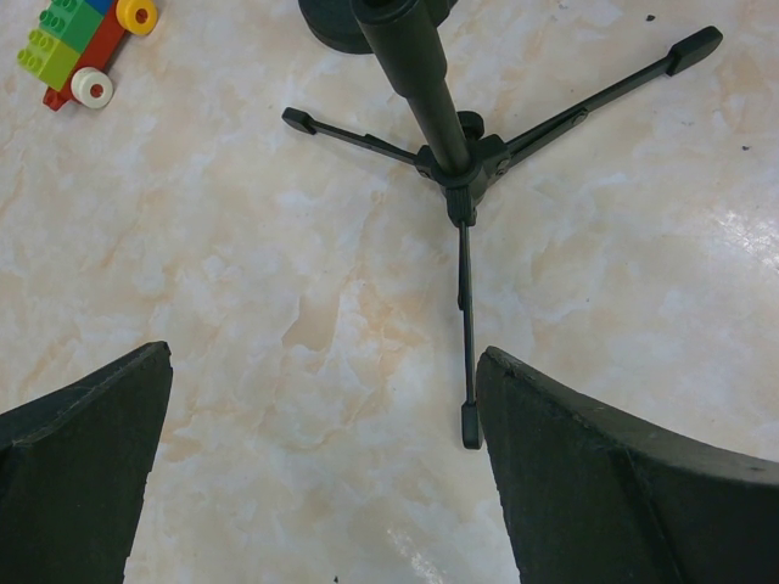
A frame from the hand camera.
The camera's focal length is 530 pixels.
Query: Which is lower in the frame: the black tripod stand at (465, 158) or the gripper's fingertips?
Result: the gripper's fingertips
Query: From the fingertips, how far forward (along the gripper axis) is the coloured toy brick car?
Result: 0.304 m
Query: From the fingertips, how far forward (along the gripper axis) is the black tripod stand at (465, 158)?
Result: 0.104 m
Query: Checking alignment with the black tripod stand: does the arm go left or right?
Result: right
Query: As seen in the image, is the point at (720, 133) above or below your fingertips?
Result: above
